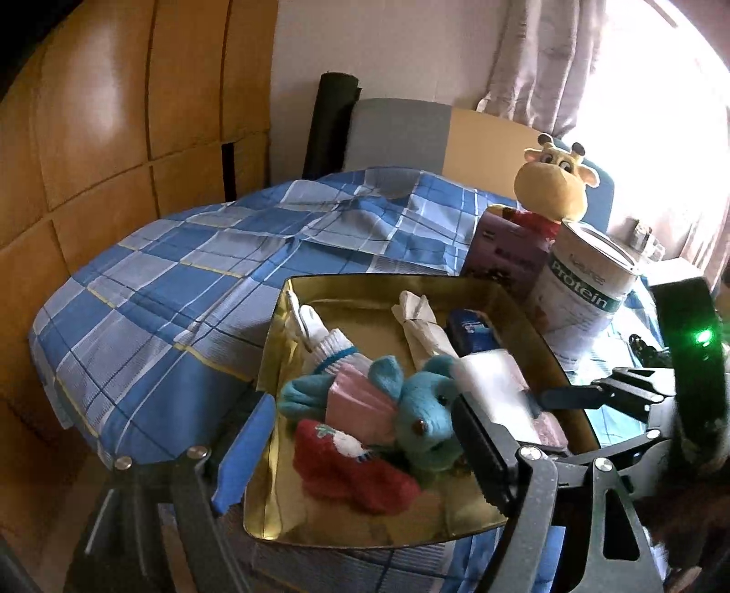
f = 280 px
**Question:** I want to know how far the spot at pixel [289, 437] is from the camera.
A) 34 centimeters
B) 53 centimeters
C) 22 centimeters
**Answer:** C)

**Question:** Estimate depth: the spot at pixel [335, 225].
A) 17 centimeters
B) 31 centimeters
C) 56 centimeters
**Answer:** C)

**Question:** What is the range offset of the spot at pixel [541, 116] behind the spot at pixel [272, 436]?
A) 54 centimeters
B) 211 centimeters
C) 419 centimeters
D) 107 centimeters
**Answer:** A)

**Question:** How far is the spot at pixel [216, 317] from me, looking through this camera?
A) 18 centimeters
B) 10 centimeters
C) 33 centimeters
**Answer:** C)

**Question:** Is the spot at pixel [242, 425] in excess of 20 centimeters from the lens?
A) Yes
B) No
**Answer:** B)

**Question:** Checking: how far is the spot at pixel [216, 317] from the spot at pixel [289, 437]?
A) 20 centimeters
B) 12 centimeters
C) 32 centimeters
**Answer:** A)

